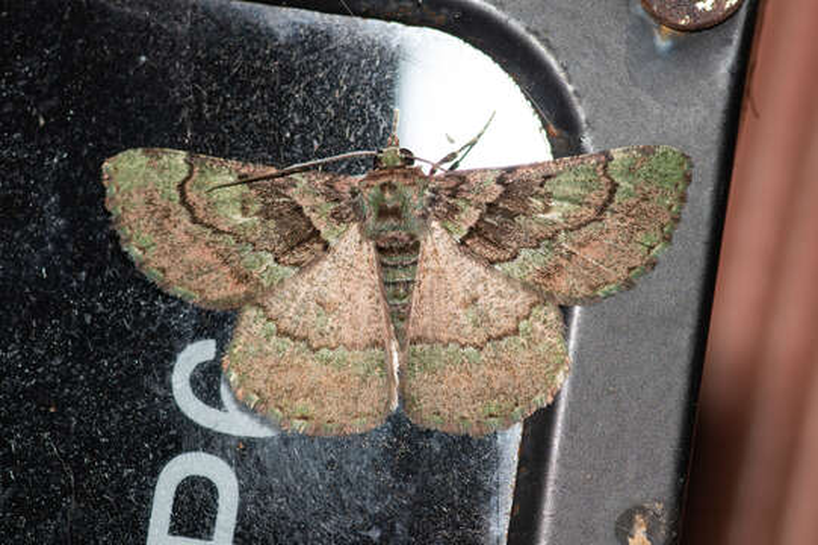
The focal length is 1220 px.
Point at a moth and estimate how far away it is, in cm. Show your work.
Location: (398, 274)
Endpoints: (148, 274), (652, 265)
Span in pixels = √((652 - 148)² + (274 - 265)²) = 504 px
True span ≈ 3.1 cm
Depth = focal length × true span / span in pixels = 1220 × 3.1 / 504 = 7.5 cm
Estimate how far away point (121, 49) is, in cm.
7.6
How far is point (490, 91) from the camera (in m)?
0.08
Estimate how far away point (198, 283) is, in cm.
7.3
